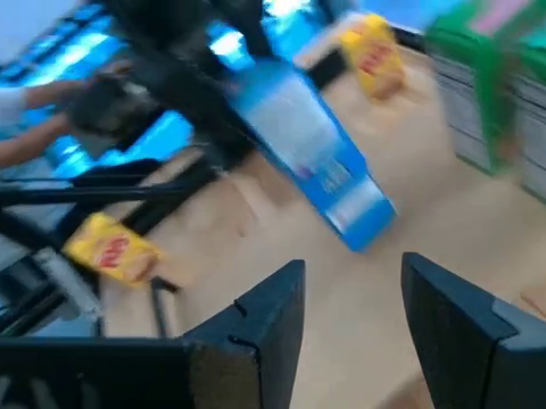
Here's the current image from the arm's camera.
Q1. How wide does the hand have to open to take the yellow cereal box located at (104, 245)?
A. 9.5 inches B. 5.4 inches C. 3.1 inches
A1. C.

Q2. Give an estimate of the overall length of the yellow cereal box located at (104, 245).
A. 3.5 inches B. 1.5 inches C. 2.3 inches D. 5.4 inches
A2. D.

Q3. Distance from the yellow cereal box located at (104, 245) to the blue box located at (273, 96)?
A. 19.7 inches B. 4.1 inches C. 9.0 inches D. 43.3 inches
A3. A.

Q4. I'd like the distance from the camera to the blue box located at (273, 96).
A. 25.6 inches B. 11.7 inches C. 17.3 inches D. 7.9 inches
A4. D.

